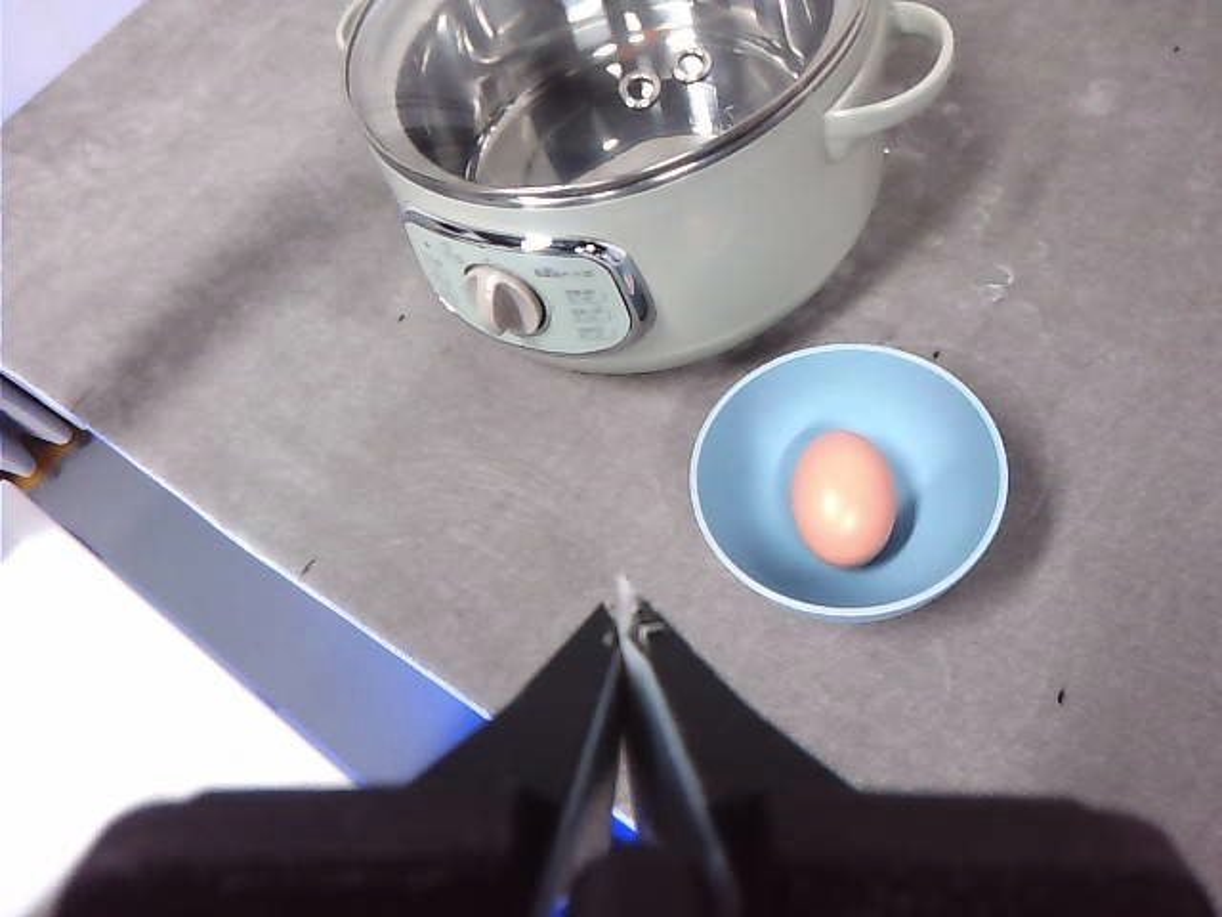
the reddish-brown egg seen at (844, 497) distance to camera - 35.1 cm
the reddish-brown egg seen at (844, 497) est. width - 4.1 cm
